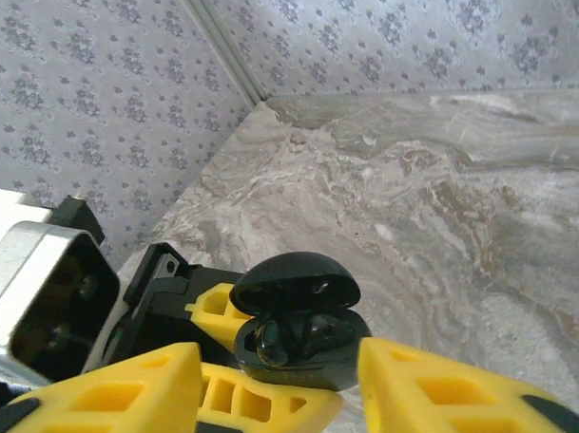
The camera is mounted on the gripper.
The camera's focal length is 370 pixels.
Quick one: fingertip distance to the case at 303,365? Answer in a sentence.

The Euclidean distance from the gripper fingertips to the case at 303,365 is 3.2 cm.

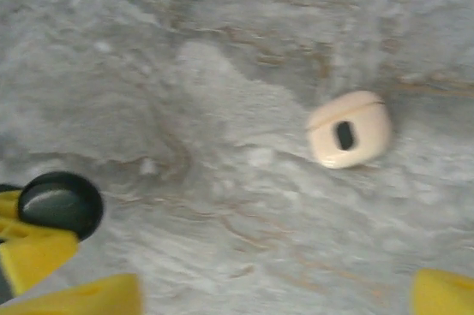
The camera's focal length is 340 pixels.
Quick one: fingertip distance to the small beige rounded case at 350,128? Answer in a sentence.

The Euclidean distance from the gripper fingertips to the small beige rounded case at 350,128 is 13.7 cm.

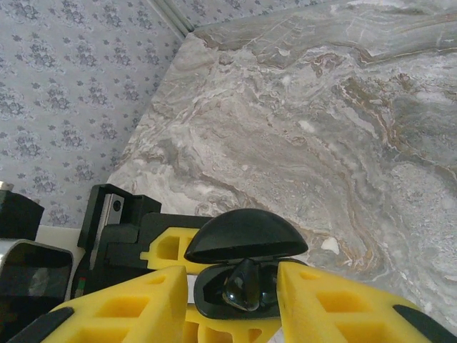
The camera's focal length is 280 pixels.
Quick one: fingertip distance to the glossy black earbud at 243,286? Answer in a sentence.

The Euclidean distance from the gripper fingertips to the glossy black earbud at 243,286 is 0.5 cm.

